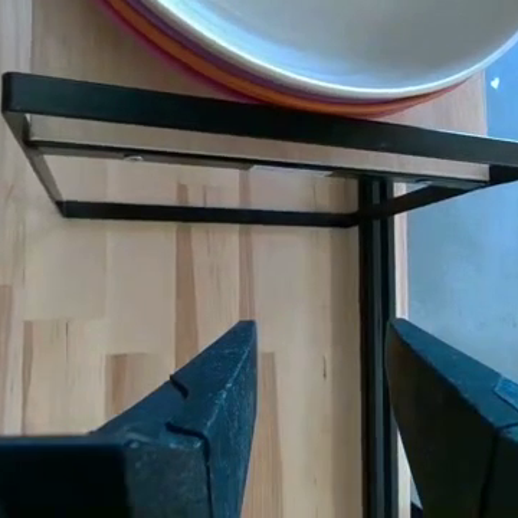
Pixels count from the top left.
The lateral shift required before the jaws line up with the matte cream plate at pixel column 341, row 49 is 1 centimetre right.
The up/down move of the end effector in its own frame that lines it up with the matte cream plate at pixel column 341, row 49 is 7 centimetres up.
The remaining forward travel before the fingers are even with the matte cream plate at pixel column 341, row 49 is 9 centimetres.
